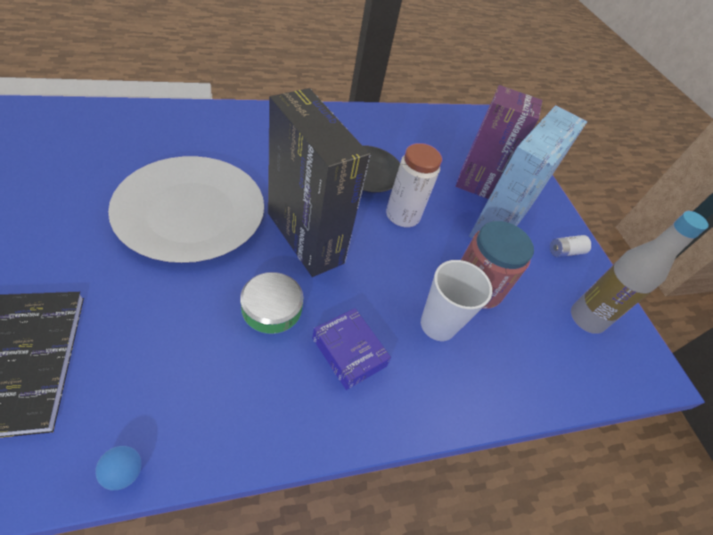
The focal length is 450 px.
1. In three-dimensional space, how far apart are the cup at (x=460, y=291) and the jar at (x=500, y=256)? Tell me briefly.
About 2.9 in apart.
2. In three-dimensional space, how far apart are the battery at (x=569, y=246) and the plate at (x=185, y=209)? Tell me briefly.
About 25.5 in apart.
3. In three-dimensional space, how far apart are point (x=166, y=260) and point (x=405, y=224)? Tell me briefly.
About 15.1 in apart.
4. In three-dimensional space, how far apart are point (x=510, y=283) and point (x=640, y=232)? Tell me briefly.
About 73.7 in apart.
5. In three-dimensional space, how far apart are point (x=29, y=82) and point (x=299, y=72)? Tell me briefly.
About 56.6 in apart.
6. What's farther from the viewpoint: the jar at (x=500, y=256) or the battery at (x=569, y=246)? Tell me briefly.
The battery.
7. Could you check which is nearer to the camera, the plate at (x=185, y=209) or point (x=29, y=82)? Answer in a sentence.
The nearer one is the plate at (x=185, y=209).
